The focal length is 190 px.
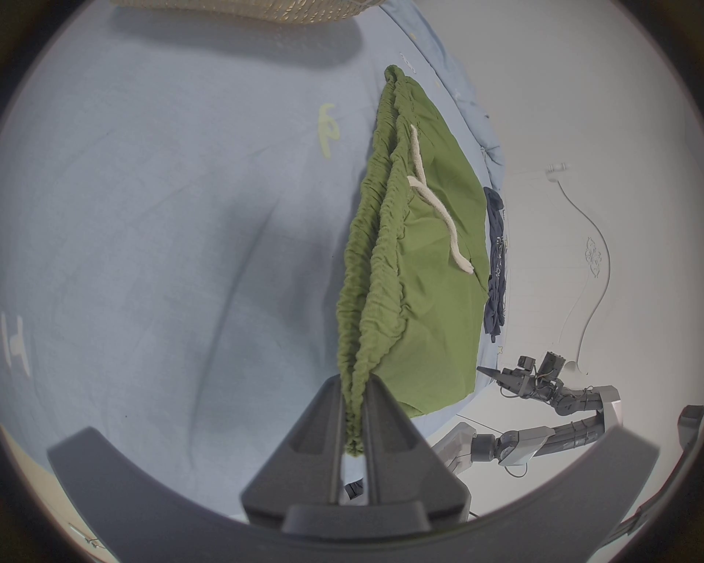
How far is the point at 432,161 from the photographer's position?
184mm

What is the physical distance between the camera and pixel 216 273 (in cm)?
7.6

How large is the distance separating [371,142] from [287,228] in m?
0.116

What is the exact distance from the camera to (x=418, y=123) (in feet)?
0.553

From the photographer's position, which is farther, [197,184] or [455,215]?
[455,215]

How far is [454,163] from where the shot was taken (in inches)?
7.93

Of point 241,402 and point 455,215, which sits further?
point 455,215

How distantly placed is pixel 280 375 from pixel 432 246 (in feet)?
0.482

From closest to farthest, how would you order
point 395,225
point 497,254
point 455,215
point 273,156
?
point 273,156 → point 395,225 → point 455,215 → point 497,254

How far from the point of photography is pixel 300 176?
0.103 m

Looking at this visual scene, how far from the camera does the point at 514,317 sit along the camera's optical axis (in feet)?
2.661

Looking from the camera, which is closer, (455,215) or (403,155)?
(403,155)

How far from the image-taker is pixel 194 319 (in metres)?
0.069

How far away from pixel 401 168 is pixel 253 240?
0.381 ft

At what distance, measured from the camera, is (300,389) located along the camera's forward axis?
0.104 metres

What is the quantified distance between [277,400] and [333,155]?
0.534 feet

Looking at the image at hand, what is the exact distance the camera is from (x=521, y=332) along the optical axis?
759mm

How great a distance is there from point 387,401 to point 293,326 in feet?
0.206

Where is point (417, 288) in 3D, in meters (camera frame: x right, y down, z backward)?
(0.049, 0.006, -0.138)

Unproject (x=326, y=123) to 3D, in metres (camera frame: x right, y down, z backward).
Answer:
(-0.019, -0.116, -0.113)

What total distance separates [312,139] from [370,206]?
61 mm

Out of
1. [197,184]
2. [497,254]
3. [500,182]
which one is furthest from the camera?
[500,182]

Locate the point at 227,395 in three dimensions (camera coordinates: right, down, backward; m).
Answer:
(-0.063, 0.058, -0.076)
